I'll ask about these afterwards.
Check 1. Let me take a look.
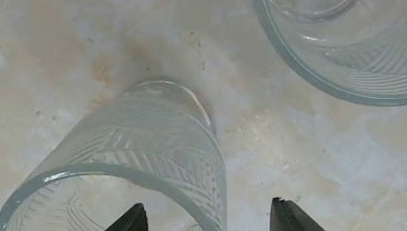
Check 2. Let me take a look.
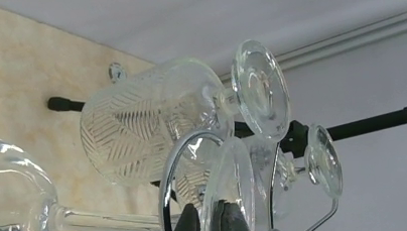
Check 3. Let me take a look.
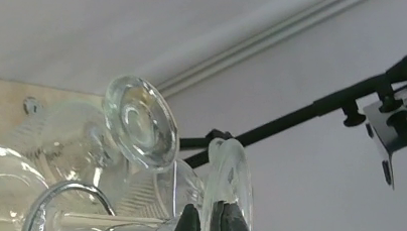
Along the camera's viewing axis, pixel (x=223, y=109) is 91.8 cm out.
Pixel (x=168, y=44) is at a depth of 77.7 cm.
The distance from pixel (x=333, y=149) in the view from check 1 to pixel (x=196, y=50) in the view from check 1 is 8.8 cm.
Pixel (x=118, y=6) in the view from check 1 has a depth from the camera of 21.0 cm.
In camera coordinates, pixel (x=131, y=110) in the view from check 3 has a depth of 24.3 cm.
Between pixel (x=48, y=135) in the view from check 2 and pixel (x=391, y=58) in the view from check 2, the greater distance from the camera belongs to pixel (x=391, y=58) in the view from check 2.
